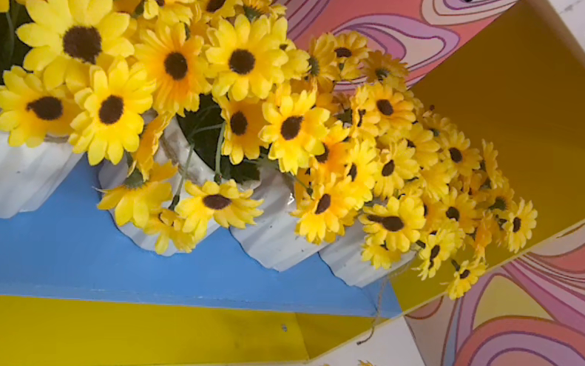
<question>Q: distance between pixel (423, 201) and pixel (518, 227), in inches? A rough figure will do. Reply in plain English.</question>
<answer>Roughly 4 inches.</answer>
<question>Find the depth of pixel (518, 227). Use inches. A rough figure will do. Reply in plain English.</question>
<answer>Looks like 17 inches.</answer>
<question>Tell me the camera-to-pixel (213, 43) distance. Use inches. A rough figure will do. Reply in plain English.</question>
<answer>Around 9 inches.</answer>
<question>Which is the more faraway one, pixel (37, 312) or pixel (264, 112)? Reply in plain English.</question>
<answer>Pixel (37, 312) lies farther out.</answer>
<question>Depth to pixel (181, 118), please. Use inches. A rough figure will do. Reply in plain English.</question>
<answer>11 inches.</answer>
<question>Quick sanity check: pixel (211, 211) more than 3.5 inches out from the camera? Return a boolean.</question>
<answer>true</answer>
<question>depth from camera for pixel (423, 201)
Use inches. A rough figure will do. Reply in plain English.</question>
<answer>The depth is 15 inches.</answer>
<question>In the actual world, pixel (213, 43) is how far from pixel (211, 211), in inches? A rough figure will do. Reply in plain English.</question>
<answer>3 inches or so.</answer>
